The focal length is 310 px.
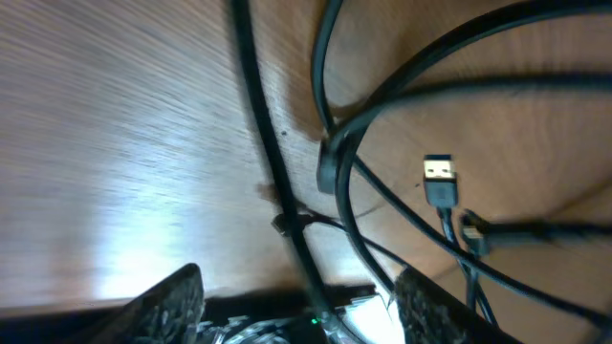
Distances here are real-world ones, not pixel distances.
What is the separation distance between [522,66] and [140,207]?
0.241 m

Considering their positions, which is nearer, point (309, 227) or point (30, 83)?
point (30, 83)

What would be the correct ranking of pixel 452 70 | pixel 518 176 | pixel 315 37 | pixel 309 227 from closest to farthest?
1. pixel 315 37
2. pixel 452 70
3. pixel 309 227
4. pixel 518 176

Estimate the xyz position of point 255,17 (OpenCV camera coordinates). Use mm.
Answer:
(-18, -55, 110)

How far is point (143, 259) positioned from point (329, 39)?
181 mm

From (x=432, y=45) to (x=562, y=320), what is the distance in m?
0.794

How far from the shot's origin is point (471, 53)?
16.6 cm

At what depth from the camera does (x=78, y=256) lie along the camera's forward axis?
0.178 metres

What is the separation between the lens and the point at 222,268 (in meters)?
0.260

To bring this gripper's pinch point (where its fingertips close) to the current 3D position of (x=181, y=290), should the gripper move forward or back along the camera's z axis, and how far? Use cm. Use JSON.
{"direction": "back", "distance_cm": 1.7}

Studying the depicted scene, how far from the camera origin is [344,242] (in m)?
0.316

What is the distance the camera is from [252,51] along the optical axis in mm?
120

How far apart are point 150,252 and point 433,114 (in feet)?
0.668

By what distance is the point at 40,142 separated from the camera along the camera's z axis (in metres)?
0.117

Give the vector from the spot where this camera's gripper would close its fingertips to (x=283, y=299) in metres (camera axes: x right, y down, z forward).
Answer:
(-0.028, 0.127, 0.295)

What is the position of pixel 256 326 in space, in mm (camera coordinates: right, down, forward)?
(-57, 176, 354)

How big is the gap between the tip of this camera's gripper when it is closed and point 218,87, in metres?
0.083

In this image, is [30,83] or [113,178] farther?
[113,178]

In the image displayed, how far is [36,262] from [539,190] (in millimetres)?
560

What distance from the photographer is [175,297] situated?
0.075m

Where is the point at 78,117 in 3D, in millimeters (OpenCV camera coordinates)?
(-85, -21, 114)

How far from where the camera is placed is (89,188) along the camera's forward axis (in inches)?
5.59

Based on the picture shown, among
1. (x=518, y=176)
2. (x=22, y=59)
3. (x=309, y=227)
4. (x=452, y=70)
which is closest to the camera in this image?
(x=22, y=59)

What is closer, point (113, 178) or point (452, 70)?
point (113, 178)

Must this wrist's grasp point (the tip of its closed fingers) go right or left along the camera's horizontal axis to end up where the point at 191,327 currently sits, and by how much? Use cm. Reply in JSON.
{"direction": "left", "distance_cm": 3.1}

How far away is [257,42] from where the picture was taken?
0.117 meters

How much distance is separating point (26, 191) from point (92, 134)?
0.043 metres
